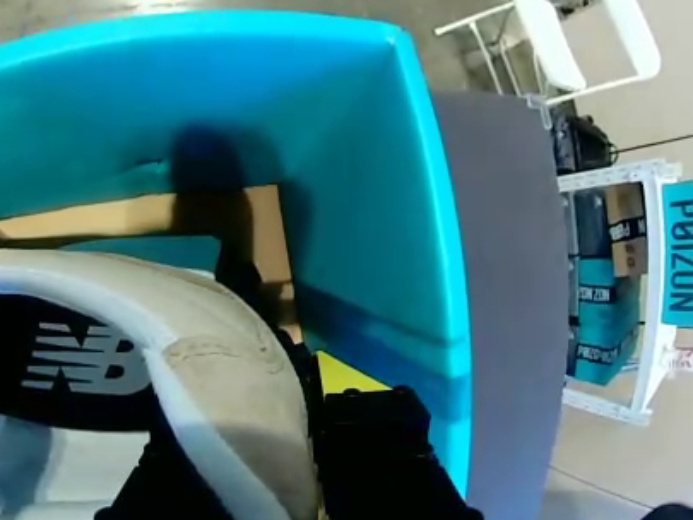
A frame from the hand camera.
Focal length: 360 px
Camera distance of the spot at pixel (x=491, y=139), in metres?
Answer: Approximately 0.30 metres.
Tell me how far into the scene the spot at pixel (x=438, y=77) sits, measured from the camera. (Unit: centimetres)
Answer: Approximately 126 centimetres.
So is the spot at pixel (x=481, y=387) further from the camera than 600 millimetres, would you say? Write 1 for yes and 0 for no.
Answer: 0
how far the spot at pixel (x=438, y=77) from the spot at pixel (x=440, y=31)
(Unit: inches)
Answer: Approximately 9 inches.
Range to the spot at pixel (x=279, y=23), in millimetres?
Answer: Approximately 72 millimetres.
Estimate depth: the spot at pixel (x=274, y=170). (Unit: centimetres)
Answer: Approximately 18 centimetres.
